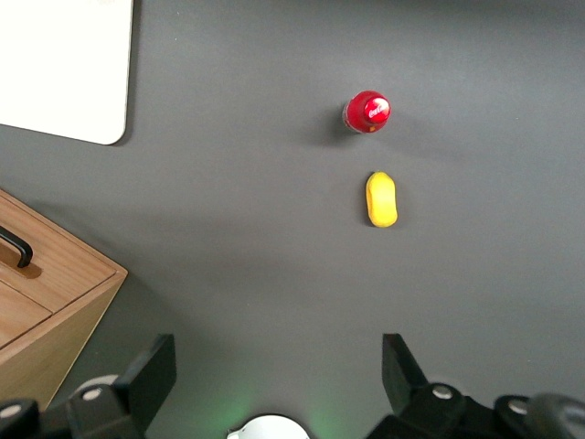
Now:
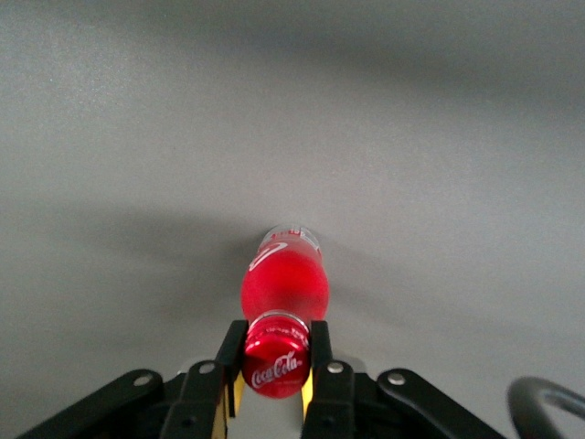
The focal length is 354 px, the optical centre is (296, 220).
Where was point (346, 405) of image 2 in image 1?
on the gripper
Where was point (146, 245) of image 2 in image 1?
[277, 114]
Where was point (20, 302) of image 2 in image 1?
[207, 150]
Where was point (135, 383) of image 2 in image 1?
on the gripper
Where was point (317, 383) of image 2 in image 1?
on the gripper
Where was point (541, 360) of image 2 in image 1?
[504, 176]
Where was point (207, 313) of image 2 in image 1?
[311, 152]
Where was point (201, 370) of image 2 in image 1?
on the gripper
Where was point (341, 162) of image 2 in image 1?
[386, 59]
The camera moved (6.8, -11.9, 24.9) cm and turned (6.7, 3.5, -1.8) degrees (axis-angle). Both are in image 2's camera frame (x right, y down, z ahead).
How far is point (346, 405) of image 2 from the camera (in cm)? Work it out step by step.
In image 1: it moves with the camera, so can't triangulate
Depth ≈ 8.4 cm
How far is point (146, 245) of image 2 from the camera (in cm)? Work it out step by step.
In image 1: (277, 114)
Lens distortion: small
With the camera's turn undone = (277, 114) rotated by (-6.7, -3.5, 1.8) degrees = (259, 157)
Disparity in x = 259 - 146 = 113 px
Pixels from centre = 259 - 296 = -37 px
Depth = (focal length × move right - pixels from centre × move ahead) / disparity = (354 × 6.8 - (-37) × 24.9) / 113 = (2407.2 - (-921.3)) / 113 = 3328.5 / 113 = 29.5 cm
